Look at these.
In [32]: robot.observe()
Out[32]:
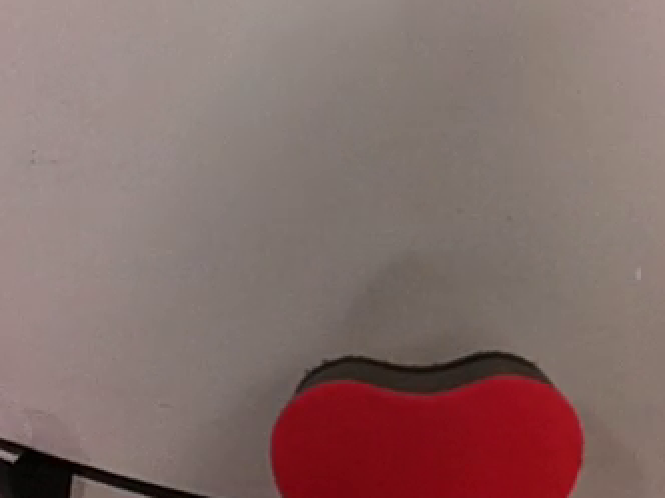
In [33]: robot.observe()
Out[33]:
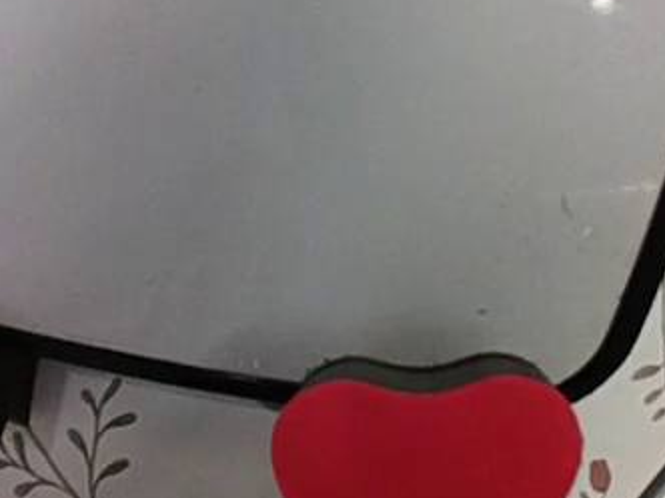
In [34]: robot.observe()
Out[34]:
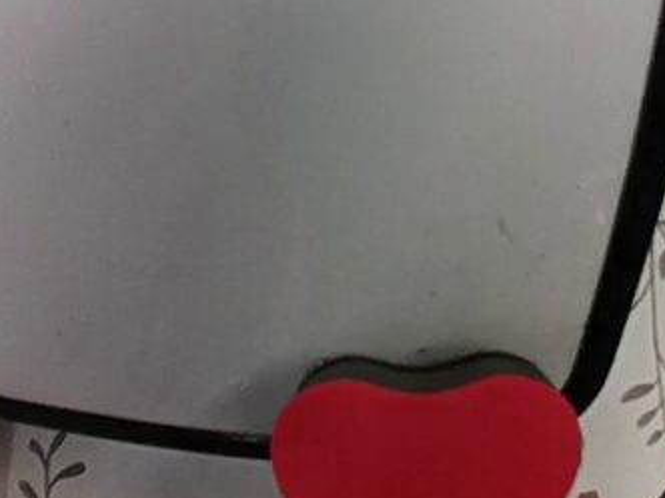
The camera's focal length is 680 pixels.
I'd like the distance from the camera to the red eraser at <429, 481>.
8 centimetres
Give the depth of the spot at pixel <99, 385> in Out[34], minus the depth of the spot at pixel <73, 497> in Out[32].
-12 centimetres
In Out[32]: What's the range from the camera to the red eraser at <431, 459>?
8 centimetres
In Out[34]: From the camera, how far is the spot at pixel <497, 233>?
8 centimetres
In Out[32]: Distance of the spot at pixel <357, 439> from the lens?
8 centimetres
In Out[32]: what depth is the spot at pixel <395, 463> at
8 centimetres
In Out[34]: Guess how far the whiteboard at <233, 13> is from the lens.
7 centimetres
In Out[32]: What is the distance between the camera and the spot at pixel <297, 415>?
8 centimetres
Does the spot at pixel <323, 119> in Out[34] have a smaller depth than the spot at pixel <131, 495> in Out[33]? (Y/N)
Y
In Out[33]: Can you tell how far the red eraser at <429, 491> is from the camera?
8 centimetres
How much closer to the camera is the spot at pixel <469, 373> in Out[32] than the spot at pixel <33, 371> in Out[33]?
7 centimetres
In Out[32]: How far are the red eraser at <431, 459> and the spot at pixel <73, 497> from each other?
20 centimetres
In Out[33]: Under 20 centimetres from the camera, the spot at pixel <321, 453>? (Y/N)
Y
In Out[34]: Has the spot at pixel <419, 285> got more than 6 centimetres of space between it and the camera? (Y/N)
Y
